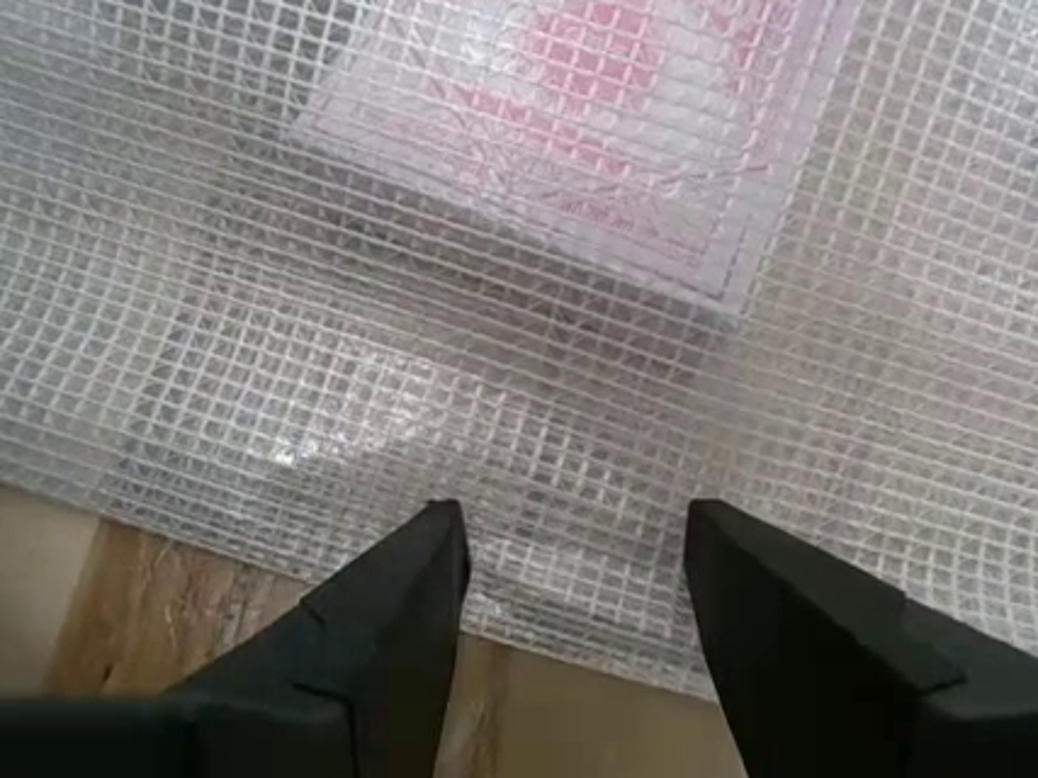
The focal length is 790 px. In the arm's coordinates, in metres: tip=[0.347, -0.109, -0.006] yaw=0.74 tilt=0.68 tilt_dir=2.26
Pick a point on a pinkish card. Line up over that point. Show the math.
Pinkish card: at (577, 86)
Where the gripper would land: (584, 545)
Error right in the picture ≈ 0.000 m
Error up in the picture ≈ 0.071 m
Picture right, in the arm's axes = (cos(yaw), sin(yaw)) = (cos(0.74), sin(0.74)) = (0.738, 0.674)
Picture up, in the arm's axes = (-sin(yaw), cos(yaw)) = (-0.674, 0.738)
Move = error right × picture right + error up × picture up = 0.000 × (0.738, 0.674) + 0.071 × (-0.674, 0.738) = (-0.048, 0.052) m
New position = tip + move = (0.347, -0.109) + (-0.048, 0.052) = (0.299, -0.057) m
Length of the move = √((-0.048)² + 0.052²) = 0.071 m
Lined up already (within 0.02 m)? 0.071 ≥ 0.02, so no
